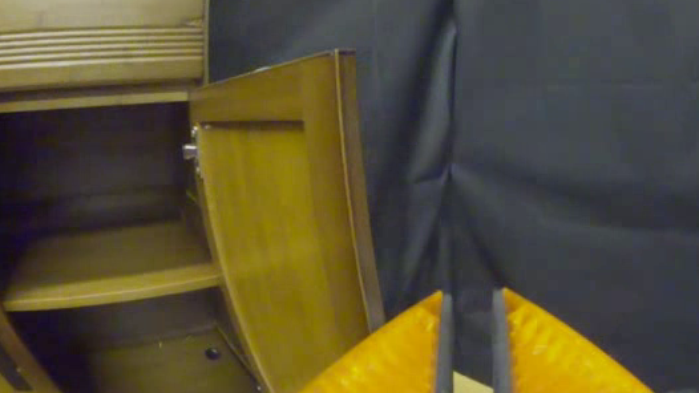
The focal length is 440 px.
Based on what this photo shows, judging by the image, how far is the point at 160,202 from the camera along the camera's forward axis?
2.256 feet

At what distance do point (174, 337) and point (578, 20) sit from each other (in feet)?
3.698

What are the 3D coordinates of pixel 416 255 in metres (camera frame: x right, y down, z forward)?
(0.167, 0.175, 1.081)

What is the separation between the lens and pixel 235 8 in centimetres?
76.3

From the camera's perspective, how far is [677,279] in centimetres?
66.3

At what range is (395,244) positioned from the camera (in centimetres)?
104.8

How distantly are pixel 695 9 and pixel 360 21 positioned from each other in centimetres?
74.0

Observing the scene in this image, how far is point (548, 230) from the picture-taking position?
0.874m

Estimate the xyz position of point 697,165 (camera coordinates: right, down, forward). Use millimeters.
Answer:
(627, -37, 585)

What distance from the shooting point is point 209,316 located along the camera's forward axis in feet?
2.628

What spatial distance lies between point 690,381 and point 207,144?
1.077 meters

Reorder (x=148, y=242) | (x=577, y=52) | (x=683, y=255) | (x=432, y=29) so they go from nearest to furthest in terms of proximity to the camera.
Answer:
1. (x=148, y=242)
2. (x=683, y=255)
3. (x=577, y=52)
4. (x=432, y=29)

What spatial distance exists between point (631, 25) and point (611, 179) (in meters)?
0.366

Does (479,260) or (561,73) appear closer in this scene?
(561,73)

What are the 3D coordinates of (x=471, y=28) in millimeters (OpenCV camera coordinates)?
(294, -477, 951)

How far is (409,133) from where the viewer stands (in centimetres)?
101.1

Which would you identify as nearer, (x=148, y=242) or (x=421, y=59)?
(x=148, y=242)

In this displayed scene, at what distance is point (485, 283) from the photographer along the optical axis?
1.091 meters

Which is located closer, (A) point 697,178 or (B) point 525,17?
(A) point 697,178

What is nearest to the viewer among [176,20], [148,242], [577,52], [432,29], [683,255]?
[176,20]

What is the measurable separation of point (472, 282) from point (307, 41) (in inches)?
32.18

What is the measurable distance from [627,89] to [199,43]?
29.73 inches

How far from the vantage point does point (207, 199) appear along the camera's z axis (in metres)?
0.423
